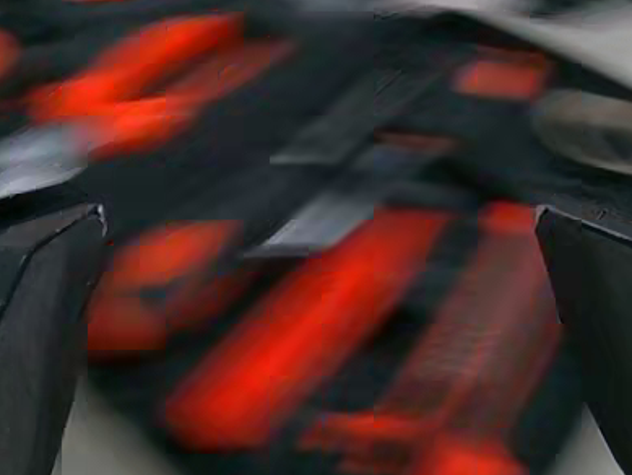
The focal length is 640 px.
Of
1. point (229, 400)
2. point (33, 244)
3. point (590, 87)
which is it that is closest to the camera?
point (33, 244)

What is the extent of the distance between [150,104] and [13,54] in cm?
6.3

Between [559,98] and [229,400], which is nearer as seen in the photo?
[229,400]

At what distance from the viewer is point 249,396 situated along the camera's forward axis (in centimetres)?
17.9

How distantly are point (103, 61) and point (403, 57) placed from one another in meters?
0.131

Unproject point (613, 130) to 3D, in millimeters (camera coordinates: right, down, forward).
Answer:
(125, -45, 277)

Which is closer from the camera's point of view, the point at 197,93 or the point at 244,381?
the point at 244,381

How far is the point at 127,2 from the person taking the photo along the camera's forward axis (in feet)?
0.913

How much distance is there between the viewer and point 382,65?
28.0cm

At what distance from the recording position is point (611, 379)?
8.6 cm

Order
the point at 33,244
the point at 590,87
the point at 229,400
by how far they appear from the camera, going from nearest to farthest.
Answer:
1. the point at 33,244
2. the point at 229,400
3. the point at 590,87

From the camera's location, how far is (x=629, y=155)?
0.884 feet

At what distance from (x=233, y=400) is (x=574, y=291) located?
108mm

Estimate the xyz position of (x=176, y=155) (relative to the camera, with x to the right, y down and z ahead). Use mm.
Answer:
(-48, -28, 218)

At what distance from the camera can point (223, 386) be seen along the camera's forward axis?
0.590ft

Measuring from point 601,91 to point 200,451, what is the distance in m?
0.233

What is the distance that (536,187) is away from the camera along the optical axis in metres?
0.249

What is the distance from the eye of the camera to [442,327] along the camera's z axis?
0.671 ft

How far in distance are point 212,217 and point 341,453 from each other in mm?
81

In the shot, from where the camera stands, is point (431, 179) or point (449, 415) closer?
point (449, 415)

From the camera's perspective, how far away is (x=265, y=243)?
205 mm

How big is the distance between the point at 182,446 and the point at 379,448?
0.171 ft

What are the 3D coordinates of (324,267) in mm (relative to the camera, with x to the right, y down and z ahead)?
(2, 9, 208)
